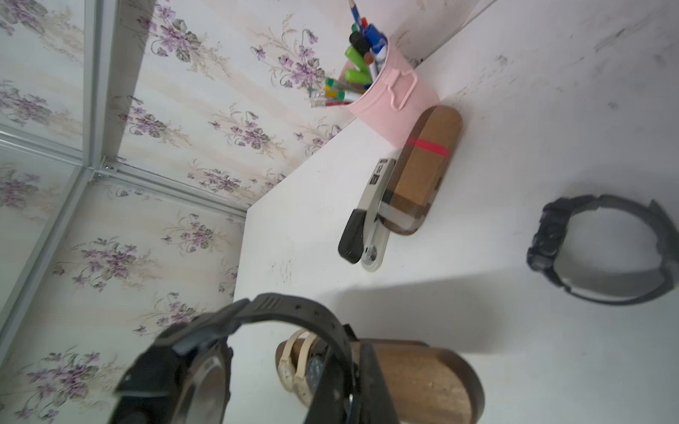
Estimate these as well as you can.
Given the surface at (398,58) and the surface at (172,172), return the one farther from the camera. The surface at (172,172).
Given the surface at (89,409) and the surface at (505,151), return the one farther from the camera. The surface at (89,409).
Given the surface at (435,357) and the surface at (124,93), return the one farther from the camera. The surface at (124,93).
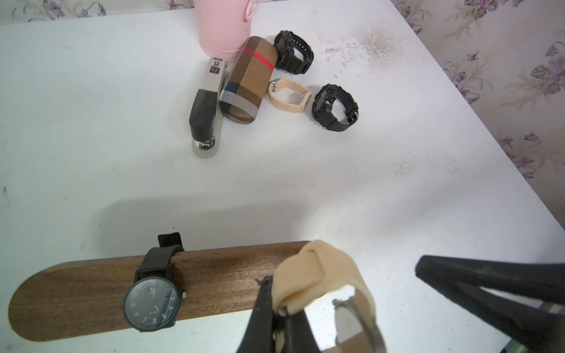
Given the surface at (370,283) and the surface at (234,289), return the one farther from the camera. The surface at (370,283).
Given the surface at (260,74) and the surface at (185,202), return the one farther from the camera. The surface at (260,74).
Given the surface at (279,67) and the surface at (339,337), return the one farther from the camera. The surface at (279,67).
